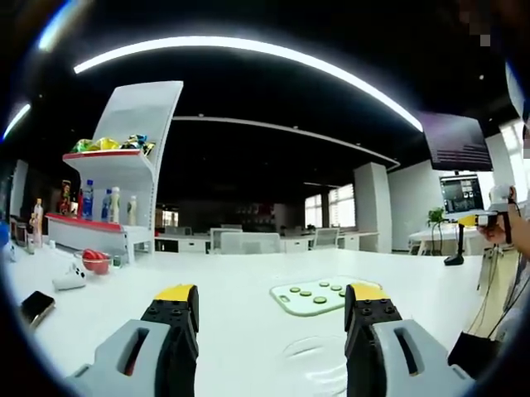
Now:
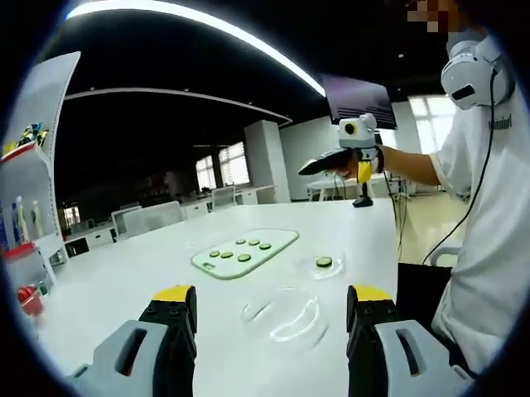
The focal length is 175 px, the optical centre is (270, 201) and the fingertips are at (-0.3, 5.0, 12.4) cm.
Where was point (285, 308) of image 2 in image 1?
[331, 355]
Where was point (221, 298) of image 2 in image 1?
[280, 329]
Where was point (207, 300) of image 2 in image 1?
[266, 327]
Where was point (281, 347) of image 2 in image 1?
[308, 390]
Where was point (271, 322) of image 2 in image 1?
[309, 364]
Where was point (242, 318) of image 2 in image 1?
[284, 351]
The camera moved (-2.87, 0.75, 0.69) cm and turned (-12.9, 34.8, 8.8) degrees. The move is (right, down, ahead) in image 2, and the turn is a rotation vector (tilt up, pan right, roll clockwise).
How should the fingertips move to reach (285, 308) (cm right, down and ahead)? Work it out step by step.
In image 1: (331, 355)
Lens distortion: too large to triangulate
Depth ≈ 21.3 cm
Right of the camera ≈ 2.1 cm
Down from the camera ≈ 15.0 cm
Offset = (right, down, depth) - fingertips = (2.1, 15.0, 21.3) - (-0.3, 5.0, 12.4) = (2.4, 10.0, 8.9) cm
Is that point where the fingertips would close? no
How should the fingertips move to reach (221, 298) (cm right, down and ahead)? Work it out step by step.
In image 1: (280, 329)
Lens distortion: too large to triangulate
Depth ≈ 25.3 cm
Right of the camera ≈ -8.2 cm
Down from the camera ≈ 16.2 cm
Offset = (right, down, depth) - fingertips = (-8.2, 16.2, 25.3) - (-0.3, 5.0, 12.4) = (-7.9, 11.2, 12.9) cm
Is that point where the fingertips would close? no
